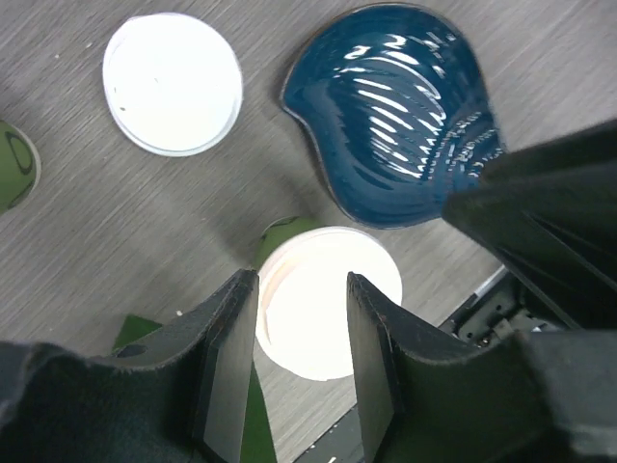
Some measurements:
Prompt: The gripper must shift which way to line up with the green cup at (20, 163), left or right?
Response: Left

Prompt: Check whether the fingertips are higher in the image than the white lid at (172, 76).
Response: No

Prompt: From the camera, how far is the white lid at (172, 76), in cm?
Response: 24.3 cm

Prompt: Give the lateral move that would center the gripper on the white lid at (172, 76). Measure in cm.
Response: 8.4 cm left

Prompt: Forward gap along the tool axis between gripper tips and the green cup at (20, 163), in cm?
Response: 9.7 cm

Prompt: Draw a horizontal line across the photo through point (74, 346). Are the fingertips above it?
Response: Yes

